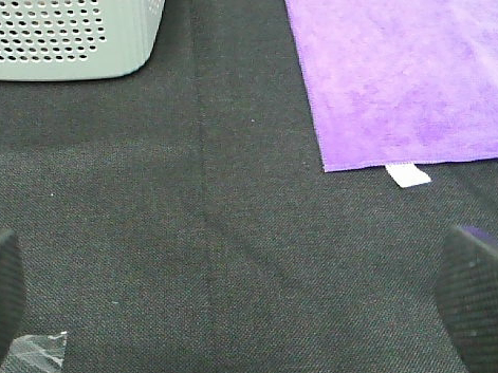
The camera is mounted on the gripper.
Per the wrist feed, pointing the jaws at the dark table cloth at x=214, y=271 needs a move down.
Measured along the approach axis, the fingertips are short of the dark table cloth by 21.1 cm.
To line the gripper up with the dark table cloth, it needs to move 0.9 cm left.
Measured at the fingertips, my distance to the tag at x=408, y=175 is 34.3 cm.
